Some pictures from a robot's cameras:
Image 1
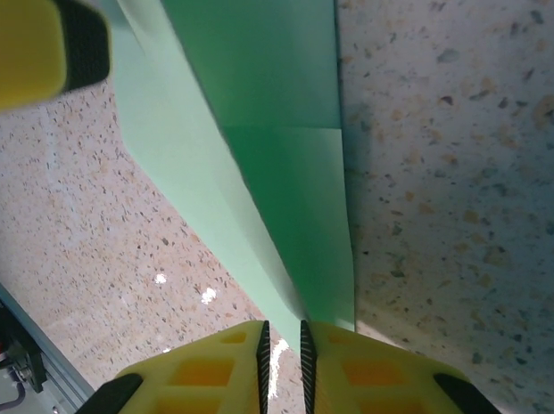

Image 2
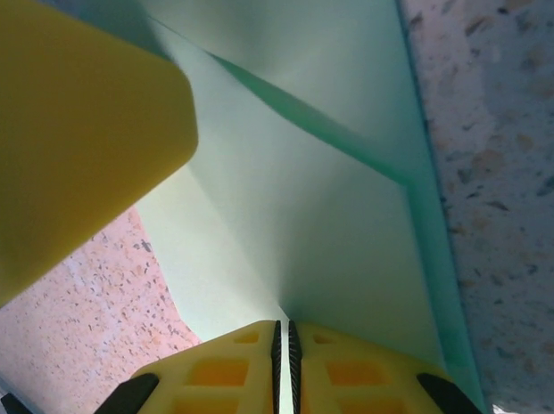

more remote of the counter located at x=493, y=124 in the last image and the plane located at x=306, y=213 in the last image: the plane
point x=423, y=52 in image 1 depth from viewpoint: 69mm
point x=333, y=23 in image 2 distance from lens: 61mm
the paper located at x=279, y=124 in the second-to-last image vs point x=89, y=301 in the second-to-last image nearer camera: the paper located at x=279, y=124 in the second-to-last image
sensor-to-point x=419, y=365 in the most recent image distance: 66mm
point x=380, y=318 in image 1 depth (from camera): 95mm
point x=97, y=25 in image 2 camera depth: 96mm
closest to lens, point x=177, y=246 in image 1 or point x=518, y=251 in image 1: point x=518, y=251 in image 1
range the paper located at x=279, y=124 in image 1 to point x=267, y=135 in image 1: 4mm
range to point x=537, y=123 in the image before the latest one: 62mm
